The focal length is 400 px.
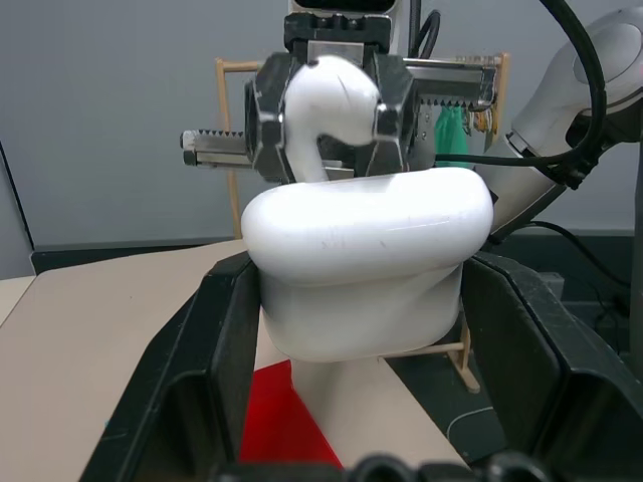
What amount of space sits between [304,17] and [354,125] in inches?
3.18

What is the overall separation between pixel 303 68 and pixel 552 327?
0.215ft

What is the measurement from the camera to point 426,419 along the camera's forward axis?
0.322 m

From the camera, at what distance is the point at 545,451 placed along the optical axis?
0.066 m

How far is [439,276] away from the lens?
0.292 ft

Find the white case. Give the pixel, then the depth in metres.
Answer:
(366, 256), 0.076 metres

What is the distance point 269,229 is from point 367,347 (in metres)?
0.037

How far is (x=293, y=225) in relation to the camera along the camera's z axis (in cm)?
7.5

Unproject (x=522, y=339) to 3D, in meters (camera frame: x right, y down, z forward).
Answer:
(0.034, 0.017, 0.067)

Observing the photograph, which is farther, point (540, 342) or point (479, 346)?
point (479, 346)

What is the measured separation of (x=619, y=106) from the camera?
0.865ft

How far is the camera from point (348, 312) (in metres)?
0.089

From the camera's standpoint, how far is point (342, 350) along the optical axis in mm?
92

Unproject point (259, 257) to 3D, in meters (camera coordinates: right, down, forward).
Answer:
(-0.012, 0.003, 0.079)

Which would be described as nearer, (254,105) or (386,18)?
(254,105)

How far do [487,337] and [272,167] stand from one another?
5.8 centimetres

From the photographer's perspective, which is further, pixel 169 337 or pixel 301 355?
pixel 301 355

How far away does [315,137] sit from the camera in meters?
0.083
